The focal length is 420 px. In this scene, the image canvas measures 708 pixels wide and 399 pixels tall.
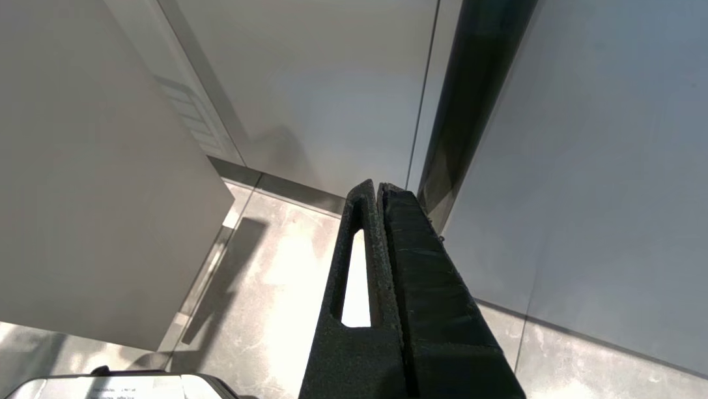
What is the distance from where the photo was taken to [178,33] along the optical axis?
0.514 meters

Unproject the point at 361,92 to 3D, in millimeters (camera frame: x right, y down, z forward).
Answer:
(8, -124, 491)

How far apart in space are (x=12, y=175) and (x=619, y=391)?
936mm

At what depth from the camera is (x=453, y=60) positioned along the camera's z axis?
0.410 meters

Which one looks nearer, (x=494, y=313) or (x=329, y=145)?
(x=329, y=145)

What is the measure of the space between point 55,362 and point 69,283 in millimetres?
456

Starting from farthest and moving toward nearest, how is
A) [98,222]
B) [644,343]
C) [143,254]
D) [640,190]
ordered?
[644,343], [143,254], [98,222], [640,190]

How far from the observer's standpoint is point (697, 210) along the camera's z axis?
0.340m

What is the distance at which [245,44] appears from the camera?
1.604 ft

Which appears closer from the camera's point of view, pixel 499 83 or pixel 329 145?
pixel 499 83

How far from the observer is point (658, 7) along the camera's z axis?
222 millimetres

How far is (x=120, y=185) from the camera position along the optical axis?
1.542ft

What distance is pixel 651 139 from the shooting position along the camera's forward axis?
296 millimetres

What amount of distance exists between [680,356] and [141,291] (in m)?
0.828

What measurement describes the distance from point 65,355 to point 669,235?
37.04 inches

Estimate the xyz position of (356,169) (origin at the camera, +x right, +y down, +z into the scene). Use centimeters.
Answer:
(0.3, -4.6, 65.8)

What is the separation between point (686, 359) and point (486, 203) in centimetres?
51.4

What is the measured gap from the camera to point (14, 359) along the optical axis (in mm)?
761

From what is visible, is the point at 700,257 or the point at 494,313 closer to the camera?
the point at 700,257

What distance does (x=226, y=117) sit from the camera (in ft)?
2.174

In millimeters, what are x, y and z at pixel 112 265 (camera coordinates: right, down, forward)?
(-292, 79, 495)

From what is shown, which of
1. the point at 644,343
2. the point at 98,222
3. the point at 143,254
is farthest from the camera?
the point at 644,343

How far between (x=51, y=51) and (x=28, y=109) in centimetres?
5.2
